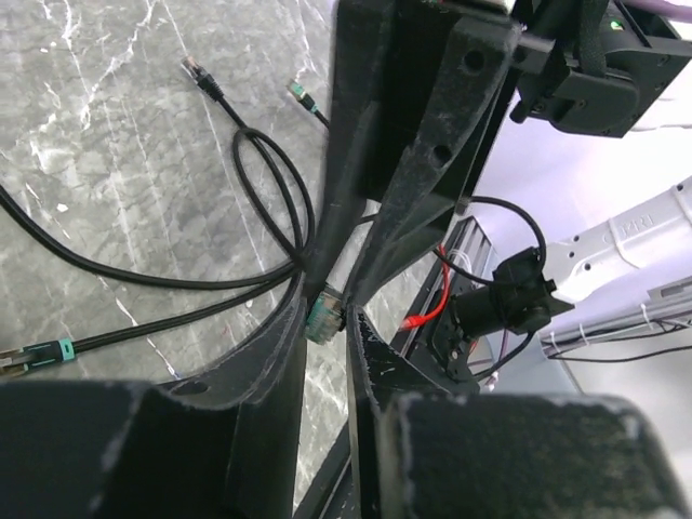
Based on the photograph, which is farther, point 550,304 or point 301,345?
point 550,304

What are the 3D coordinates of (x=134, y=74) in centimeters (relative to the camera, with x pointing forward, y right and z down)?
(33.9, -17.0, -15.2)

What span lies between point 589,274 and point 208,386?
18.61 inches

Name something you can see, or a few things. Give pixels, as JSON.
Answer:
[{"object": "plug", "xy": [324, 317]}]

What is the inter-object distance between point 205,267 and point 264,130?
0.18m

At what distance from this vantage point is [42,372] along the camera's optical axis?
0.715 feet

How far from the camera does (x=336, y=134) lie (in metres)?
0.17

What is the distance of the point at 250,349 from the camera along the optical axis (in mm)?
98

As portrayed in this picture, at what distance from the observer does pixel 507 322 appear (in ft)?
1.71

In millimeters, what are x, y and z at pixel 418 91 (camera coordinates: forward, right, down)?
(160, 28, -65)

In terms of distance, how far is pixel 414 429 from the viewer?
3.2 cm

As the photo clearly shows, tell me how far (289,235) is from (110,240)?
0.17m

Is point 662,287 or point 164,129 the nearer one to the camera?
point 164,129

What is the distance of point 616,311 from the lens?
2.519ft

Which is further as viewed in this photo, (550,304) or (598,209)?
(598,209)

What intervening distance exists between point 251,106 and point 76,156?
0.20 m

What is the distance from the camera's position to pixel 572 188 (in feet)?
2.38

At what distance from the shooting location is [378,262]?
0.17 metres
